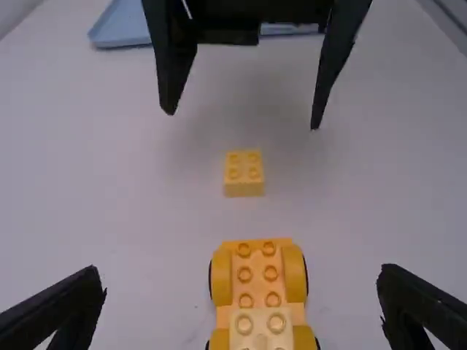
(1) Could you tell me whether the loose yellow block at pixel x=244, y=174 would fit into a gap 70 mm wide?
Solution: Yep
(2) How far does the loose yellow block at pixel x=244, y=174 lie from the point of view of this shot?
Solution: 228 mm
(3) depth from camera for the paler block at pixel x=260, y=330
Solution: 142 mm
